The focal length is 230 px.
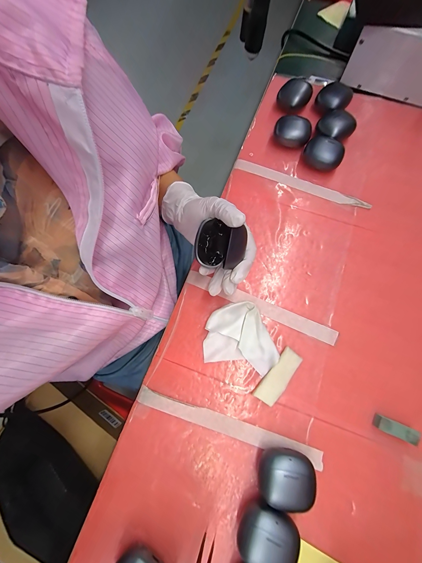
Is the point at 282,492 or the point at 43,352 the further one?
the point at 282,492

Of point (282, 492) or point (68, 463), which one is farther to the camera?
point (68, 463)

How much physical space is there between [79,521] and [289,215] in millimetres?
571

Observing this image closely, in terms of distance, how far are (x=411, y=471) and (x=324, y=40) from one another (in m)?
0.720

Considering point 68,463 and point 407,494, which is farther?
point 68,463

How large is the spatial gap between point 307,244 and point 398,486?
293 mm

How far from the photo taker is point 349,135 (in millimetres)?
381

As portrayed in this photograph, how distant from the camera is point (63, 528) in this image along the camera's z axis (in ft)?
1.143

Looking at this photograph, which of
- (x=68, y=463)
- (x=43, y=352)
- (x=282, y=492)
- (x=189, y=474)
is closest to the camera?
(x=43, y=352)

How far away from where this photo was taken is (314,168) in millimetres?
364

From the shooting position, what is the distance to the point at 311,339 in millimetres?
291

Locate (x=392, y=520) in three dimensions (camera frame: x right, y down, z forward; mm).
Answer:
(187, 246, 236)

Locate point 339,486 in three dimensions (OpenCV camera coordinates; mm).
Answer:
(138, 220, 246)

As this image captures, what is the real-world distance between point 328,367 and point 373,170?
1.056 ft

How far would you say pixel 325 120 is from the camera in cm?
37.7

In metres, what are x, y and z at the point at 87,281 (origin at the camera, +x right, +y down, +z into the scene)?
(-0.120, 0.000, 0.223)

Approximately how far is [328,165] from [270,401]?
34.6 centimetres

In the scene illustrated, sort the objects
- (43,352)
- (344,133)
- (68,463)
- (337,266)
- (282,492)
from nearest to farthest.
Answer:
1. (43,352)
2. (282,492)
3. (337,266)
4. (344,133)
5. (68,463)

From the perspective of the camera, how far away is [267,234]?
1.112ft

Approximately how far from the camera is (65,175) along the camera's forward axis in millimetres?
172

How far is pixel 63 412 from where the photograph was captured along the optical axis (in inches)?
18.31

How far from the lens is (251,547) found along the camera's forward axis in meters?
0.215

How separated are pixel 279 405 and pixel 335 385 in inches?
2.86
